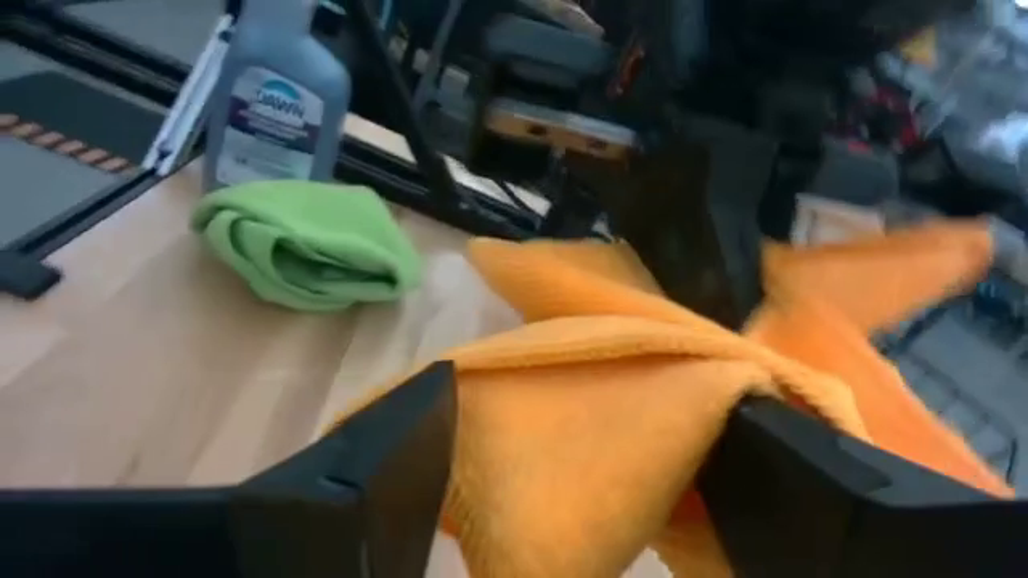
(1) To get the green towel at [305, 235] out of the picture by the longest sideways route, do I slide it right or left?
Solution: right
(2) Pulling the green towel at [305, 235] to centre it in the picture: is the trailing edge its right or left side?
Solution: left
